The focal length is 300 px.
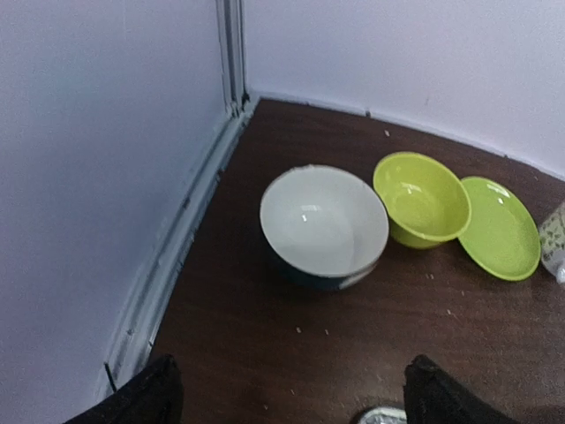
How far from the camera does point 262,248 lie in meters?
0.30

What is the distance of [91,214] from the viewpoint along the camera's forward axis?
0.21 metres

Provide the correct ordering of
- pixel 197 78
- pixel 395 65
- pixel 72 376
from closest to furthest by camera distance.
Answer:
pixel 72 376 < pixel 197 78 < pixel 395 65

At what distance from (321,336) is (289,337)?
0.03 metres

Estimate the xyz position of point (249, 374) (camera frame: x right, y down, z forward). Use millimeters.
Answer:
(-35, 131, 229)

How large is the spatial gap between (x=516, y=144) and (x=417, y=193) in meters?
0.29

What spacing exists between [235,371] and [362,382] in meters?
0.11

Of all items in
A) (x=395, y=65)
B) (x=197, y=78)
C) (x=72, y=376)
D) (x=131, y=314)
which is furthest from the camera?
(x=395, y=65)

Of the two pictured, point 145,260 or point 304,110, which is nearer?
point 145,260

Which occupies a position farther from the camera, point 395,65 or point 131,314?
point 395,65

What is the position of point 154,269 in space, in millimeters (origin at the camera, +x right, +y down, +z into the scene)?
(-151, 54, 303)

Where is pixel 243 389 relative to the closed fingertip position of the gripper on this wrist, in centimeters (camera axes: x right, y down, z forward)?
(-4.1, 8.8, 12.8)

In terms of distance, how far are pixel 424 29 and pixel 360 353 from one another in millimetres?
412

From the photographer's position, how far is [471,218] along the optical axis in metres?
0.33

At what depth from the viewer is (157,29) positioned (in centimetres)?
23.5

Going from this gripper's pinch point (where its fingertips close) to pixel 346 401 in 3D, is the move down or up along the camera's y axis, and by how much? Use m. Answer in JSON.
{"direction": "down", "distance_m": 0.101}

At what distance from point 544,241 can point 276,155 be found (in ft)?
1.24

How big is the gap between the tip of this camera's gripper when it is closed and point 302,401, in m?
0.16

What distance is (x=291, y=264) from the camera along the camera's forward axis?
22.0cm

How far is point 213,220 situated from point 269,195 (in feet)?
0.29

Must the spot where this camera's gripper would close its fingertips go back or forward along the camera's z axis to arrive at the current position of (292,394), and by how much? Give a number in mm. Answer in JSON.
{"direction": "forward", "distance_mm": 129}

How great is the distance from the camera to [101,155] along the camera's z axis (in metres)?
0.21

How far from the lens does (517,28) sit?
271 mm

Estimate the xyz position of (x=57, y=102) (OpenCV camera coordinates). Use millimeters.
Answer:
(-160, -82, 150)

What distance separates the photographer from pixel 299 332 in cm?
25.3

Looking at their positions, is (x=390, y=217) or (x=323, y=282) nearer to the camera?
(x=323, y=282)

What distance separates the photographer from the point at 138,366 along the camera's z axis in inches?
8.98
